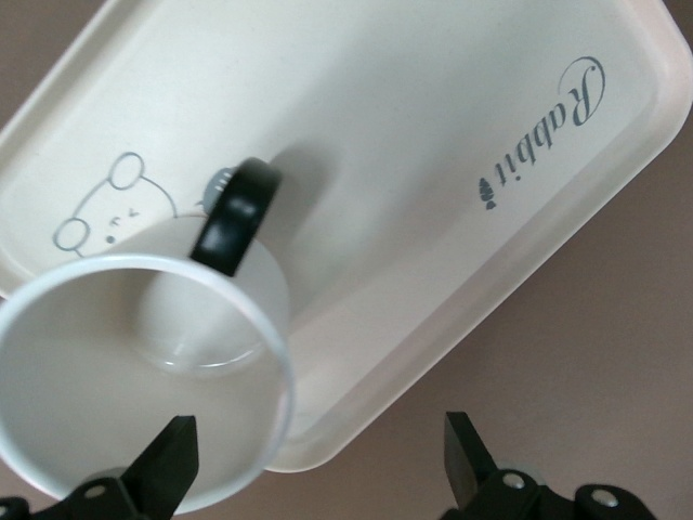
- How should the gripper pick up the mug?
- Gently, by the handle or rim
- How much does the wrist need to advance for the fingertips to be even with the tray at (455, 314) (inches)? Round it. Write numbers in words.
- three inches
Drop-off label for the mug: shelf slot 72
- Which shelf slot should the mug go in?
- Slot 72
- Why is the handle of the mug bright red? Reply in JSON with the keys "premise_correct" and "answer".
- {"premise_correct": false, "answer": "The handle is black, not bright red."}
- how to center the jaws on the cup at (141, 368)? left or right, up or down, how much
(Unit: inches) Round it. Write numbers in words.
- left: four inches and up: zero inches
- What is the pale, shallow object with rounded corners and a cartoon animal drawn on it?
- A tray
